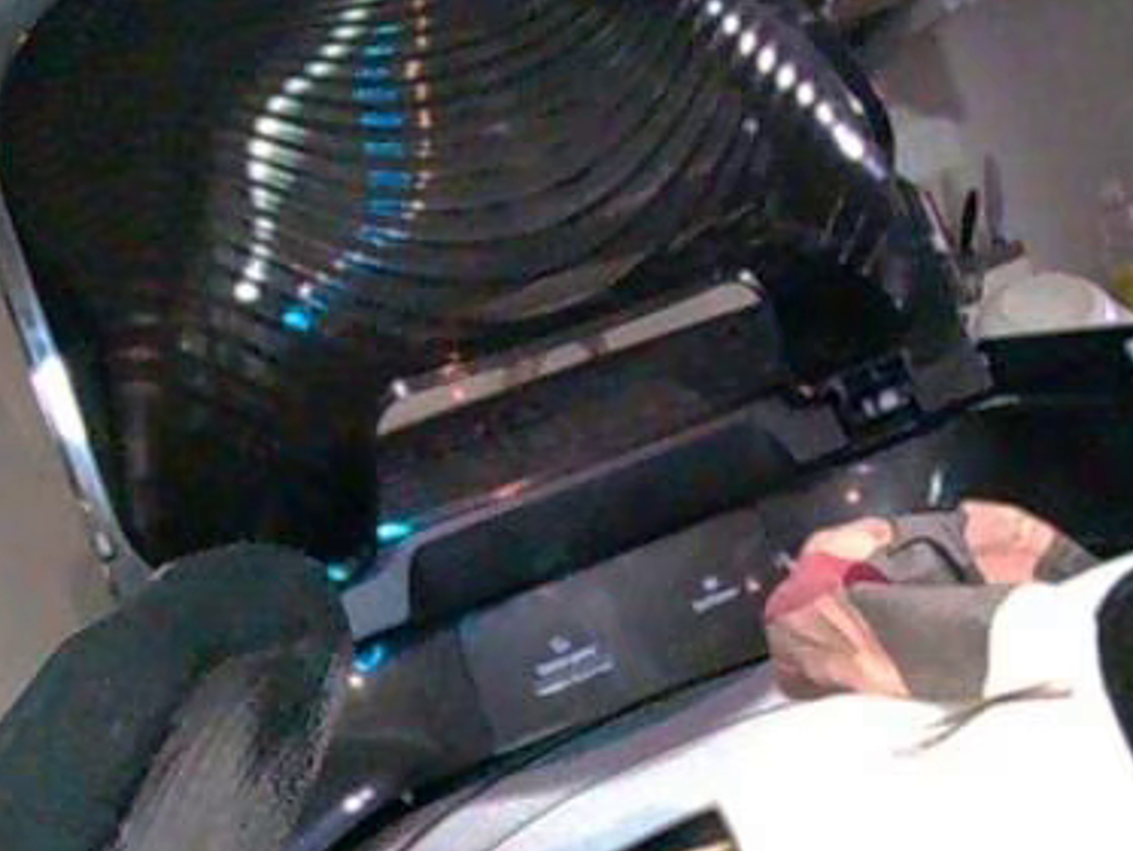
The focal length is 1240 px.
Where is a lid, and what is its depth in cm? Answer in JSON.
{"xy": [359, 110], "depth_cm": 61.9}
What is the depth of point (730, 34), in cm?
65.6
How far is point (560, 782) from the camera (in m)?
0.741
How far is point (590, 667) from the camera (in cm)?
70.4
